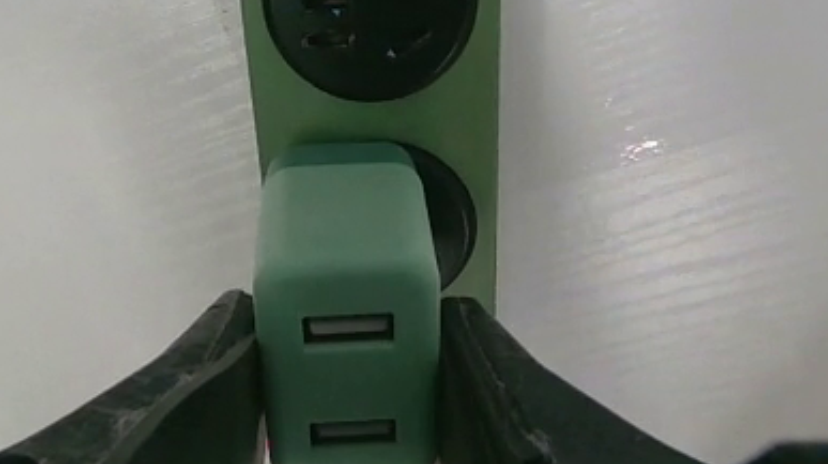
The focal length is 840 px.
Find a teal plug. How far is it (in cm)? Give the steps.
Pixel: (345, 276)
Edges: (254, 318), (438, 310)
Apparent size = √((438 - 254)² + (318 - 310)²) = 184 px
Real size ≈ 2.7 cm
Distance from the camera = focal length · real size / apparent size = 840 · 2.7 / 184 = 12.3 cm
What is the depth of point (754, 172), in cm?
18.5
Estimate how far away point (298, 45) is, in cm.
14.9
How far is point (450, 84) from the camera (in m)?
0.15
